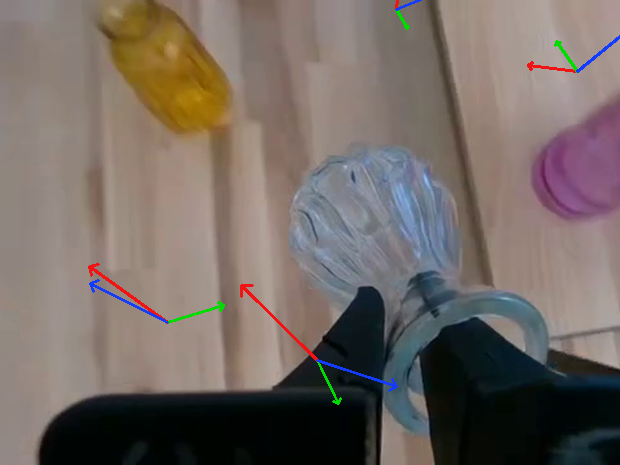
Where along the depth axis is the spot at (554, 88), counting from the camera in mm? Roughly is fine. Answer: 299 millimeters
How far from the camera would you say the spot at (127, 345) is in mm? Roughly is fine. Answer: 345 millimeters
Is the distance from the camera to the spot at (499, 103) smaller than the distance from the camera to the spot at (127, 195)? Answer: yep
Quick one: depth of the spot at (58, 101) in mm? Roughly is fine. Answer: 384 millimeters
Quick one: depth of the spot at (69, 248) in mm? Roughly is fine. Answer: 361 millimeters
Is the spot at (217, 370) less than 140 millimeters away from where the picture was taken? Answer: nope
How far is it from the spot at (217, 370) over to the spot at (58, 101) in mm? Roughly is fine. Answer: 267 millimeters
